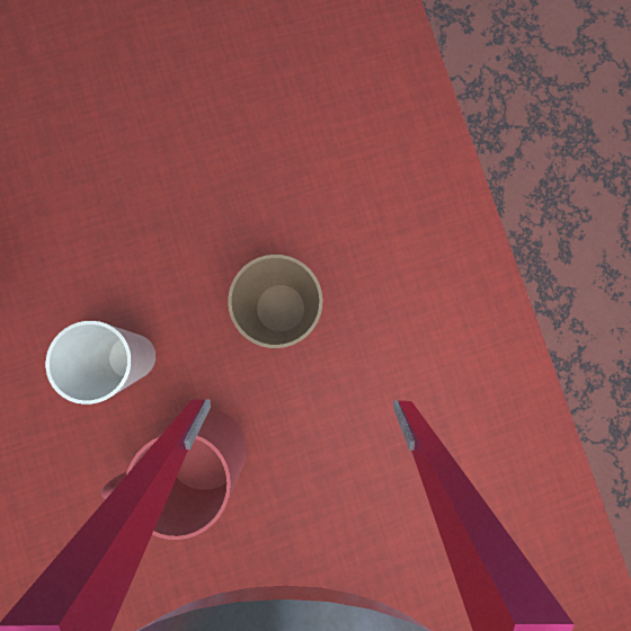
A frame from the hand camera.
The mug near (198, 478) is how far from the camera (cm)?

Roughly 36.1 cm from the viewpoint.

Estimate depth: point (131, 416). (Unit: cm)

I'd say 36.6 cm.

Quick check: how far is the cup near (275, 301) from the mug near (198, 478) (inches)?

Approximately 8.2 in.

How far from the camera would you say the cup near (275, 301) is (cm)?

It's roughly 37.7 cm from the lens.

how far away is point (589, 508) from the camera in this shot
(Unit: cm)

Maybe 38.3 cm.

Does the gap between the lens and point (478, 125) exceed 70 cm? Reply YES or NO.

YES

